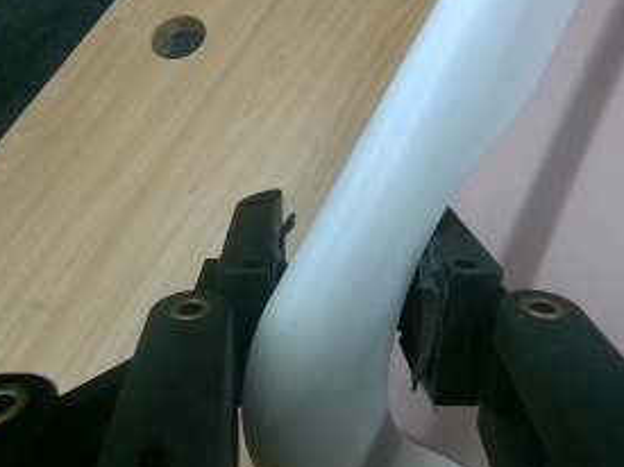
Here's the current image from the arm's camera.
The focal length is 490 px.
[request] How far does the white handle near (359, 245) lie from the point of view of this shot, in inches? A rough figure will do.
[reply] 3 inches
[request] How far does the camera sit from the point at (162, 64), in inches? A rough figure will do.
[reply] 17 inches
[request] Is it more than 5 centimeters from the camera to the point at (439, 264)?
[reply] yes
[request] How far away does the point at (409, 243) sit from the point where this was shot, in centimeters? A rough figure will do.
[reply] 9 centimeters
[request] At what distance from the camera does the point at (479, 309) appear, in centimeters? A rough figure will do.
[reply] 9 centimeters
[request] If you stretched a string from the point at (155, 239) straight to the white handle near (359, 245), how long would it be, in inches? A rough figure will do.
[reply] 12 inches
